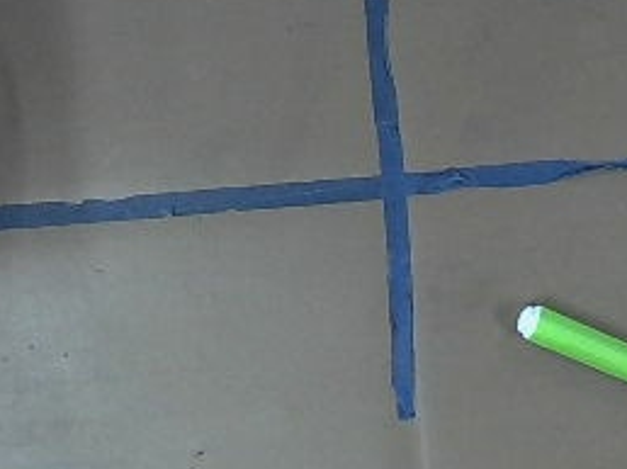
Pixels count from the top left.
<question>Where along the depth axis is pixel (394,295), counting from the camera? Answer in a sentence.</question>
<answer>Along the camera's viewing axis, pixel (394,295) is 18.9 inches out.</answer>
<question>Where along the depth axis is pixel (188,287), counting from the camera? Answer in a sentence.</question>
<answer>Along the camera's viewing axis, pixel (188,287) is 19.1 inches out.</answer>
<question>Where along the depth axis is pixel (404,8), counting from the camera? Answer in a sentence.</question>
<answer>Along the camera's viewing axis, pixel (404,8) is 18.5 inches out.</answer>
